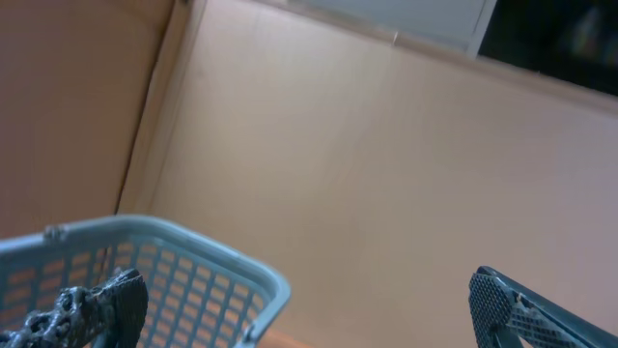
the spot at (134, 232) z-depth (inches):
20
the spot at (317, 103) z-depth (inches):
30
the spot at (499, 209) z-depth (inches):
27
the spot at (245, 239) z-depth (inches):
32
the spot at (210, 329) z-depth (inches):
19
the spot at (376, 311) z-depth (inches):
30
